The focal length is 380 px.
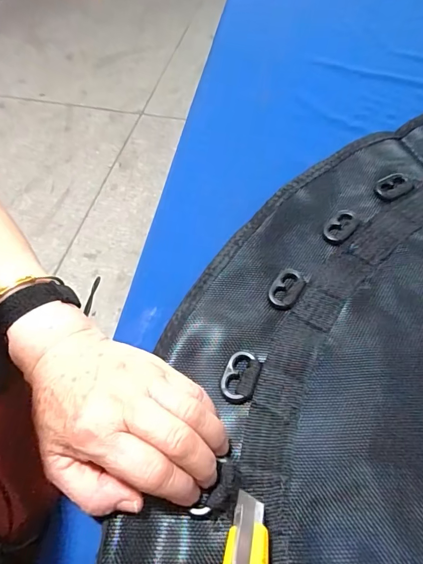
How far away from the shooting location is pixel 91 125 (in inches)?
63.54

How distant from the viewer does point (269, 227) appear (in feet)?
1.22

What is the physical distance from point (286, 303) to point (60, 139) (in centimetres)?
157.8

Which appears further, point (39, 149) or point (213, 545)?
point (39, 149)

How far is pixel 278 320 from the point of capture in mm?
329

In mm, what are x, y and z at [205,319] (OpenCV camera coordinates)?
(-5, 32, 332)

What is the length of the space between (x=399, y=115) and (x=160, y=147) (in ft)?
3.96

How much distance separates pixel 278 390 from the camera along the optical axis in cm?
30.0

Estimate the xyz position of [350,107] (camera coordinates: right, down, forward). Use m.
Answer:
(0.183, -0.230, 0.485)

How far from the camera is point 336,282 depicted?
343 mm

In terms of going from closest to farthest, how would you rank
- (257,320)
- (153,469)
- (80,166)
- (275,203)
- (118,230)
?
(153,469), (257,320), (275,203), (118,230), (80,166)

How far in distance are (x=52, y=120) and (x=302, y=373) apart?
1.75 metres

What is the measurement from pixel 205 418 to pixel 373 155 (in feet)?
1.11

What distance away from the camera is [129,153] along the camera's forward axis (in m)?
1.55

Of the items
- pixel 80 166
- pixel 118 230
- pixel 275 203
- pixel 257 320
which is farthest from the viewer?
pixel 80 166

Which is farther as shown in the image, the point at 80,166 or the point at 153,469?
the point at 80,166

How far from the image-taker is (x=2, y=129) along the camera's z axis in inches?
66.64

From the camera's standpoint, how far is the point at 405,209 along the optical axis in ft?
1.22

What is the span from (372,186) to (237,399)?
25.8 centimetres

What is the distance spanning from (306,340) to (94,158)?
1433mm

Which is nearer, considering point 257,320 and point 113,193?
point 257,320

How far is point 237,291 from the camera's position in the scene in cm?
34.3

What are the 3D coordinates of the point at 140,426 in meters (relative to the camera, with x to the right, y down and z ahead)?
(-0.043, 0.087, 0.239)
